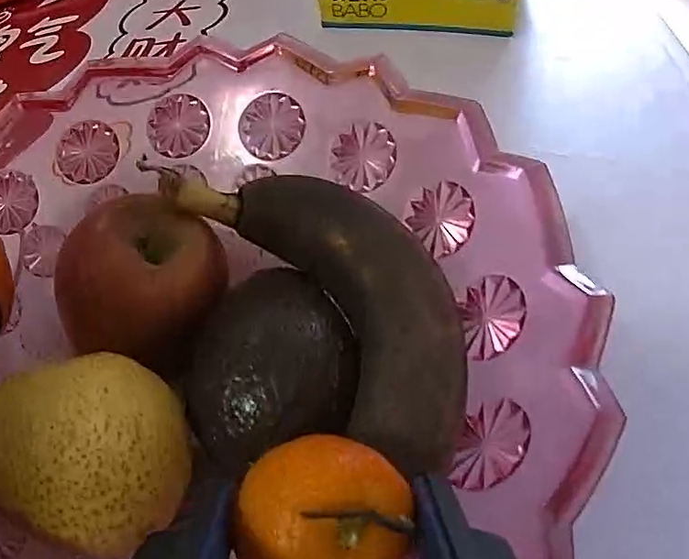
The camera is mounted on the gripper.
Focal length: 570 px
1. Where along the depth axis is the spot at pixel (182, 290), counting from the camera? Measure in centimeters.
17.4 centimeters
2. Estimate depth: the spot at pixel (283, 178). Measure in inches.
7.9 inches
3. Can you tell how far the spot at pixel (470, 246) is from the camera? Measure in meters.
0.189 meters
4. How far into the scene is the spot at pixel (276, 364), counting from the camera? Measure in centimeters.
15.6 centimeters
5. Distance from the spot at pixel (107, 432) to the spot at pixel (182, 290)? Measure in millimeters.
59 millimeters
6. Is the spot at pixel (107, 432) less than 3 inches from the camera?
no
